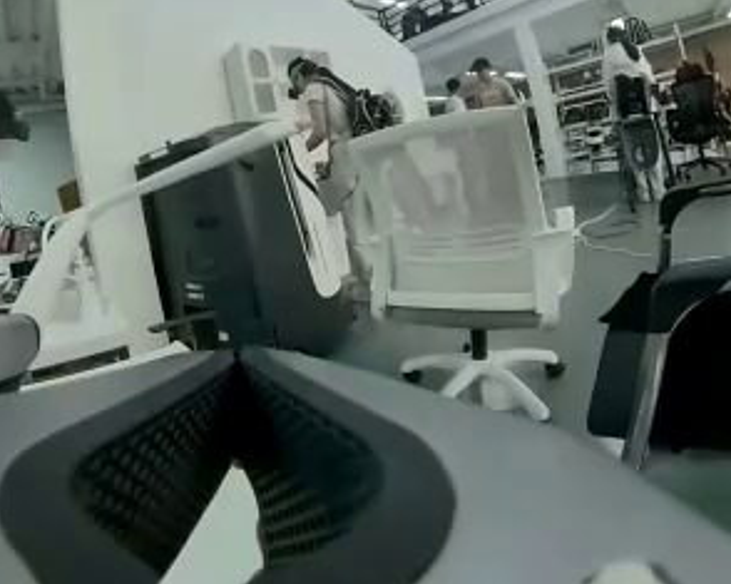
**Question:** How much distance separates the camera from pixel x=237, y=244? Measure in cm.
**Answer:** 127.9 cm

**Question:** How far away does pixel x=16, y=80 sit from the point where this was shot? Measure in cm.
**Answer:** 236.0 cm

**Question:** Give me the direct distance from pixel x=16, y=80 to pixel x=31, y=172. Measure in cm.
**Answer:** 109.7 cm

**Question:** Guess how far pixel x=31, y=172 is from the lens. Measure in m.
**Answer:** 2.931 m

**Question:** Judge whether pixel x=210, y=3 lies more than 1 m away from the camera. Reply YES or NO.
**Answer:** YES

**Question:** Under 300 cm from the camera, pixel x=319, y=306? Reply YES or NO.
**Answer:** YES

